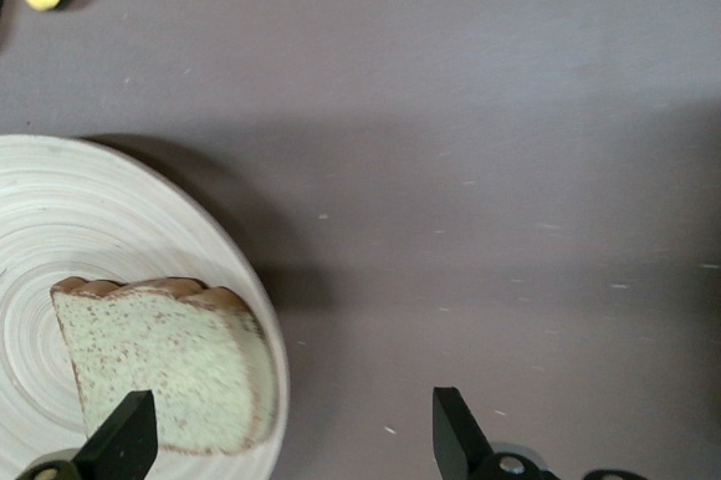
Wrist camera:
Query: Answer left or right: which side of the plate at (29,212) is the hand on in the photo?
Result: right
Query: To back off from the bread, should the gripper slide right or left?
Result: right
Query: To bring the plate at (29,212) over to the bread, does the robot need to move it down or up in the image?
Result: down
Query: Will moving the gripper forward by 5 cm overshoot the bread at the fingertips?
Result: no
